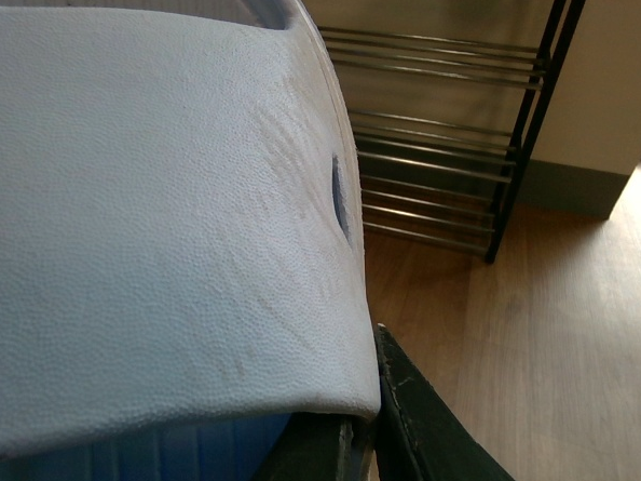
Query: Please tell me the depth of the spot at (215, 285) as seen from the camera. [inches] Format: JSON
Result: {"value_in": 2.3}
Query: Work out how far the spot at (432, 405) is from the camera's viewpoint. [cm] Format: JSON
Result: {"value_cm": 7.0}
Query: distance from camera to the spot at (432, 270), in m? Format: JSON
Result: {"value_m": 0.788}
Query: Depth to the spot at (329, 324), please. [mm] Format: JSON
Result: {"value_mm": 70}
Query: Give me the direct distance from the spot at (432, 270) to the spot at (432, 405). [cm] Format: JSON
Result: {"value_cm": 74.3}
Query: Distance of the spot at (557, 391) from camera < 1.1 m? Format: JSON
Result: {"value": true}
